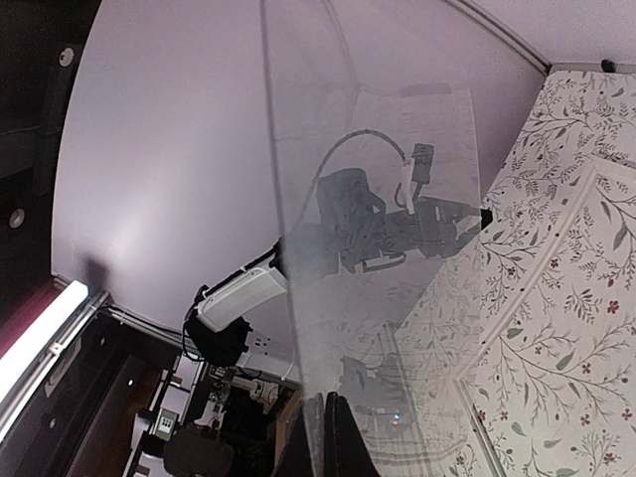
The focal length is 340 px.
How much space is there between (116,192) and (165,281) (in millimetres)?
253

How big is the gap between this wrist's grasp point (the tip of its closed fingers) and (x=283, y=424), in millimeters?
1364

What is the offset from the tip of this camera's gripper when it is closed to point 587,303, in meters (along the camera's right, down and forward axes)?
(0.338, 0.033, 0.238)

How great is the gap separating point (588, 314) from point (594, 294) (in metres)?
0.03

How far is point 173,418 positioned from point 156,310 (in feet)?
10.62

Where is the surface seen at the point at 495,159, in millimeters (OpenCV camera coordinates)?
(394, -173, 680)

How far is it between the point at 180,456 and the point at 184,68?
290.3cm

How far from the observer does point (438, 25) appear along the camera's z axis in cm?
56.3

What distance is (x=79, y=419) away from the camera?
10.599ft

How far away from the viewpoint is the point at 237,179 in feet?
2.25

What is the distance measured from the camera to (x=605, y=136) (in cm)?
36.8

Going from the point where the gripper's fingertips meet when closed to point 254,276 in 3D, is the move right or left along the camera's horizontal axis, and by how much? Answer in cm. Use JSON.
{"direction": "left", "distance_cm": 9.5}

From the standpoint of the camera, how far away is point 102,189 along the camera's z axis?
0.68m

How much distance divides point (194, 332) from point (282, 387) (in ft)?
3.40

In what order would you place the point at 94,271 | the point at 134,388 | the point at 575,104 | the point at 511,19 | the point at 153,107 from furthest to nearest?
the point at 134,388, the point at 94,271, the point at 153,107, the point at 511,19, the point at 575,104

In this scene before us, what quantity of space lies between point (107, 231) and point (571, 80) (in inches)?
41.94

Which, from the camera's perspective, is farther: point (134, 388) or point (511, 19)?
point (134, 388)

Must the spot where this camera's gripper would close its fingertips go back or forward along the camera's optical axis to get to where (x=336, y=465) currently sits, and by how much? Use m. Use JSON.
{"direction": "back", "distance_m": 0.034}

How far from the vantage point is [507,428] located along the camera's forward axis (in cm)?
36.3

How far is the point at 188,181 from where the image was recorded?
68.2cm

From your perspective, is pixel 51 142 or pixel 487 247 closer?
pixel 487 247

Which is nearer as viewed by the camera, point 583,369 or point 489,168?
point 583,369

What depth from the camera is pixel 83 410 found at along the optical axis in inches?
134.70

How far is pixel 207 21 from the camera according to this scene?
0.55 m

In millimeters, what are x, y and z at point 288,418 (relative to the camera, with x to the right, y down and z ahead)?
(-127, 735, 1229)

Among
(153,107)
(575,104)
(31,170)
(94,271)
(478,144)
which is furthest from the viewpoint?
(31,170)

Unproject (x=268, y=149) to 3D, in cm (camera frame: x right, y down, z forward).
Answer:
(-10.3, -17.4, 66.0)
